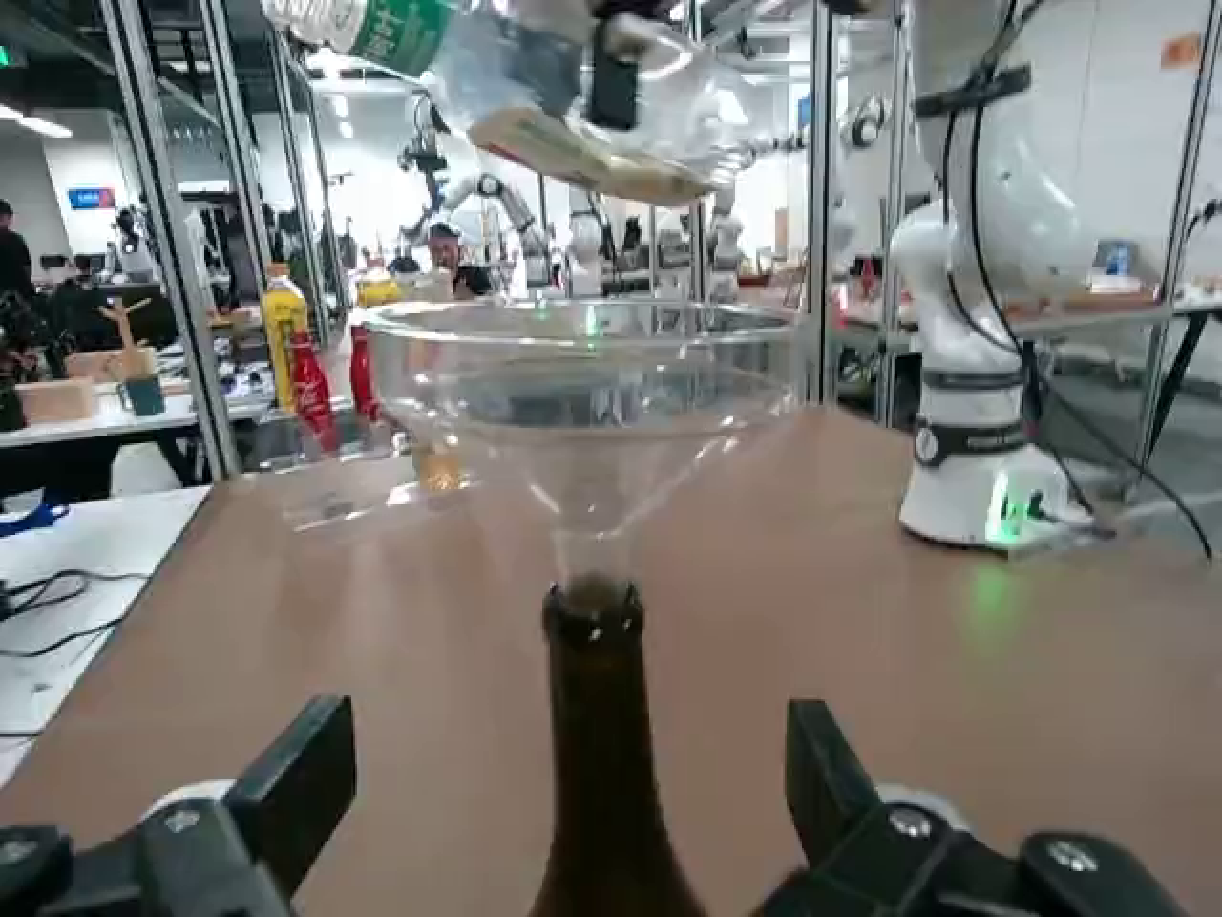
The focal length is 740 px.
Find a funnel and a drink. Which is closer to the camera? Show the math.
Funnel: pixel (596, 400), depth ~ 16.8 cm
Drink: pixel (312, 392), depth ~ 117.1 cm
Compare the depths: 16.8 < 117.1
Answer: funnel
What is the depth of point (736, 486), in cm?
111.8
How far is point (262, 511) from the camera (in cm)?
114.8
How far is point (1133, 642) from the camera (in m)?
0.67
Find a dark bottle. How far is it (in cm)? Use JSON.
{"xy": [613, 868], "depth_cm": 23.2}
